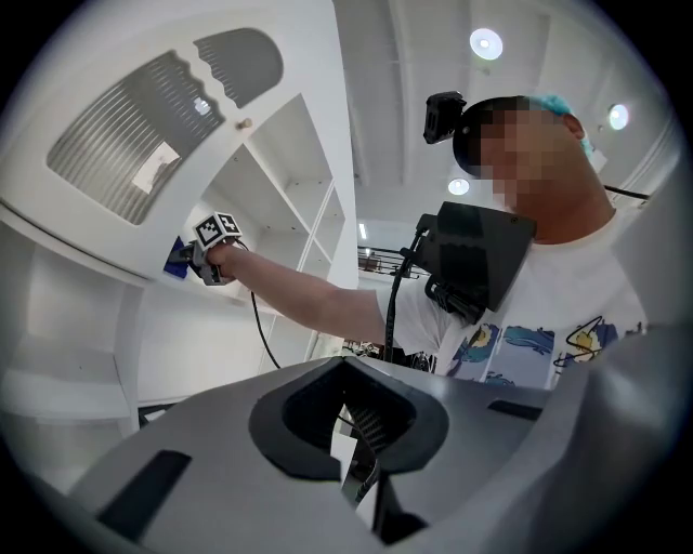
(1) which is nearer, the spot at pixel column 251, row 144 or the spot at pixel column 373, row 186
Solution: Looks like the spot at pixel column 251, row 144.
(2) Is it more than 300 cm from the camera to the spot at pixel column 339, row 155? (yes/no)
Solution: No
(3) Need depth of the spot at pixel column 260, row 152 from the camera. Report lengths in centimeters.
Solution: 54.0 cm, roughly.
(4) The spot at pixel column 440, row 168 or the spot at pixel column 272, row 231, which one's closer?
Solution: Pretty sure it's the spot at pixel column 272, row 231.
